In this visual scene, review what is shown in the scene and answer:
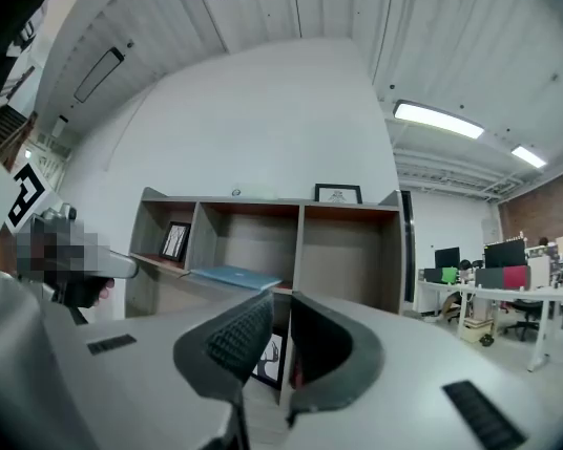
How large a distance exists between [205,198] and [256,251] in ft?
0.763

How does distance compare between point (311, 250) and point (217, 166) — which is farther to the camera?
point (217, 166)

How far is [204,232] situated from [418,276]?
3757 millimetres

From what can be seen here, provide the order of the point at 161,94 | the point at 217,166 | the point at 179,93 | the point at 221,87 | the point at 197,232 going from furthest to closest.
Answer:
the point at 161,94 → the point at 179,93 → the point at 221,87 → the point at 217,166 → the point at 197,232

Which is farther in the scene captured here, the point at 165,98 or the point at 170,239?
the point at 165,98

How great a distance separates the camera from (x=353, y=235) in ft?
1.559

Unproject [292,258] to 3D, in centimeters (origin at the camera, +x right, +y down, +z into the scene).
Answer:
(3.4, 10.6, 49.4)

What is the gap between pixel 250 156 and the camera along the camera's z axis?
1.982 feet

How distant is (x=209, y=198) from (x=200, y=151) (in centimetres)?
39.7

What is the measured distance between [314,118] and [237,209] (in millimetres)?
511

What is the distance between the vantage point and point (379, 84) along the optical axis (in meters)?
1.156

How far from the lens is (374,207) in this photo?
1.162 feet

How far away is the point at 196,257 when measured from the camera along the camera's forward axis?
44.8 cm

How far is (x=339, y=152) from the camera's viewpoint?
1.776 feet

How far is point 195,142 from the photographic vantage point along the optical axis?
69.3 centimetres

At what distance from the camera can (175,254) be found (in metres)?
0.535

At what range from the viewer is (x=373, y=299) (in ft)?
1.389

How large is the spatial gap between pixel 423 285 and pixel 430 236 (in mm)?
1027

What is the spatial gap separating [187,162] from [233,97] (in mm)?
468

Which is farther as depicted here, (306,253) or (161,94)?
(161,94)

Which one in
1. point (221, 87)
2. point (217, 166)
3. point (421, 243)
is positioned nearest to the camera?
point (217, 166)

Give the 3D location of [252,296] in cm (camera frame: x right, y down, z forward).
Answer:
(-1.9, 4.7, 9.9)

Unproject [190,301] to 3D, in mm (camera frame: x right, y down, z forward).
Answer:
(-340, 291, 523)
